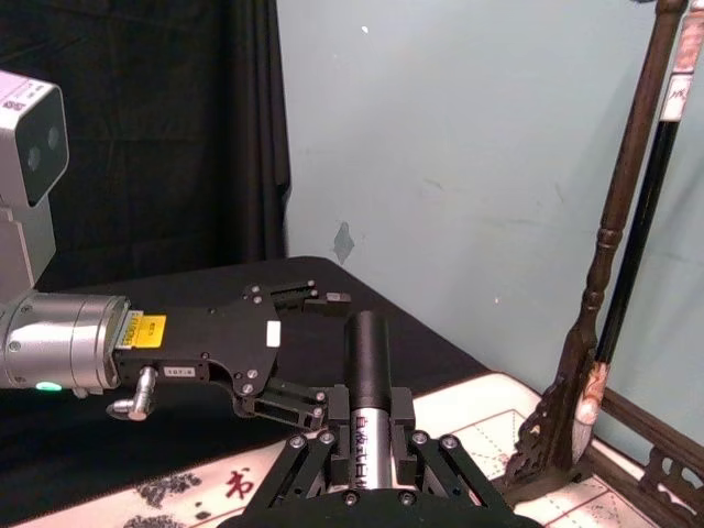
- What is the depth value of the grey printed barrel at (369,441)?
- ~15.1 cm
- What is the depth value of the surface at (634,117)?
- ~22.9 cm
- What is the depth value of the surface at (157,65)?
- ~74.3 cm
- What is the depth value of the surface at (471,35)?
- ~44.1 cm
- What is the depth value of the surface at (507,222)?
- ~43.7 cm
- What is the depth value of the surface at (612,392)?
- ~26.7 cm
